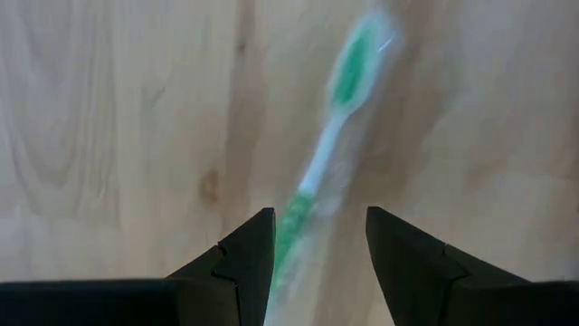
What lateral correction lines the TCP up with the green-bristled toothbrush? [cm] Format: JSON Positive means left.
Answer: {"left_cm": -1.4}
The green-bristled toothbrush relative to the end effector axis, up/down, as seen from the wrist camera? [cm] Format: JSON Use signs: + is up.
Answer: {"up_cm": 5.3}
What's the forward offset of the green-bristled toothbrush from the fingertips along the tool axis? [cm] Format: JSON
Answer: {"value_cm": 1.7}
